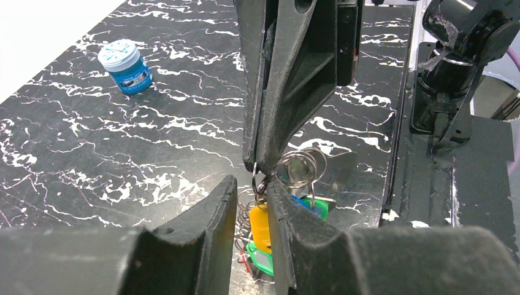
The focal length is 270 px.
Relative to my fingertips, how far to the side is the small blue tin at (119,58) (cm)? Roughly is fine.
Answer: left by 22
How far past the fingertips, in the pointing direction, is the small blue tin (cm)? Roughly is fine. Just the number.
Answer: 31
